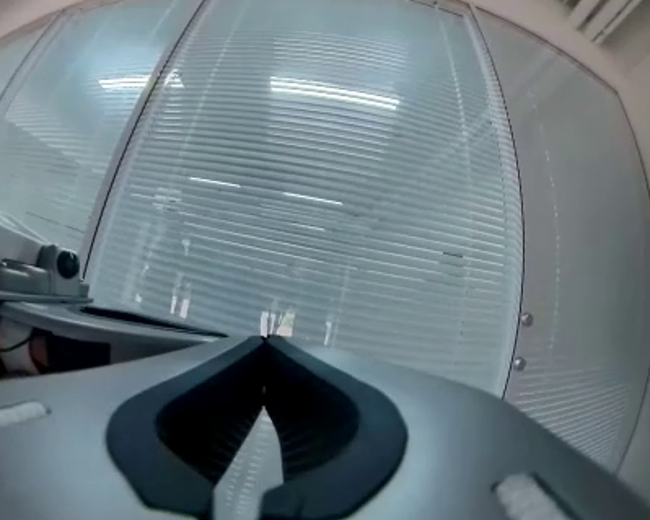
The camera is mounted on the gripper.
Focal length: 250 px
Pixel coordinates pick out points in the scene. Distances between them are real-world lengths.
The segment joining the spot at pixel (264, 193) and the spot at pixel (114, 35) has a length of 36 inches.
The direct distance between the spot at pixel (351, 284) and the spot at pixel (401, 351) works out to 8 inches.
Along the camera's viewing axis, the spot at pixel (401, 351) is 22 inches out.
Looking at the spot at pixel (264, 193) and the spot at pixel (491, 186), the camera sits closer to the spot at pixel (264, 193).
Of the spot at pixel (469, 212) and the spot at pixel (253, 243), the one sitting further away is the spot at pixel (469, 212).
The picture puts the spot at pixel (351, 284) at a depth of 21 inches.
